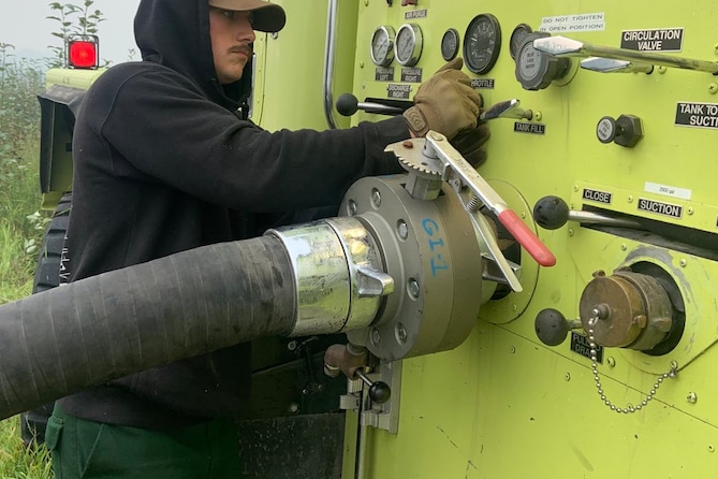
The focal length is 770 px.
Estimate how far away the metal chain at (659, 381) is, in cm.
129.3
